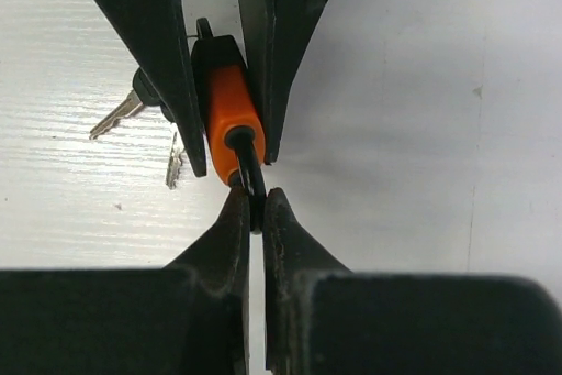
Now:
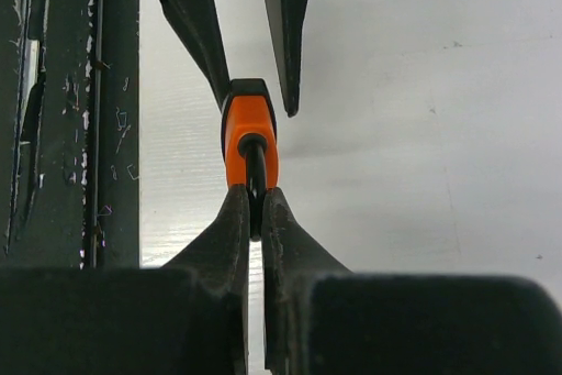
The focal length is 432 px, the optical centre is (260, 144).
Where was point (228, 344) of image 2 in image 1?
on the gripper
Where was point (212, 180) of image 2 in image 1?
[98, 153]
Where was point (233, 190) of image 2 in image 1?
on the gripper
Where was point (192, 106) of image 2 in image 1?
[75, 23]
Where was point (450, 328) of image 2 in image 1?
on the gripper
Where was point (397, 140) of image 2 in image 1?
[408, 129]
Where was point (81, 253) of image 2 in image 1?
out of view
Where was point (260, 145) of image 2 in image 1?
moved
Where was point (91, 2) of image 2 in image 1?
out of view
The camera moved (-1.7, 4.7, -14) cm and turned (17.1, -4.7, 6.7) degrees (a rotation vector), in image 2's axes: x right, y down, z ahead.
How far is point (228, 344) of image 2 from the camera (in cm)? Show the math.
Same point in image 1: it moves with the camera, so can't triangulate
Depth by eye ~ 5.4 cm
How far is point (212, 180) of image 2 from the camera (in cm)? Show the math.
Same point in image 1: (98, 153)
Lens distortion: small
Corrected for the turn = (98, 153) rotated by (-17.1, 4.7, -6.7) degrees = (139, 302)
Disparity in y = 302 - 180 = 122 px
Pixels from centre = 302 - 144 = 158 px
Depth = (focal length * move down - pixels from centre * move ahead) / disparity = (432 * 4.7 - 158 * (-14)) / 122 = (2030.4 - (-2212)) / 122 = 4242.4 / 122 = 34.8 cm
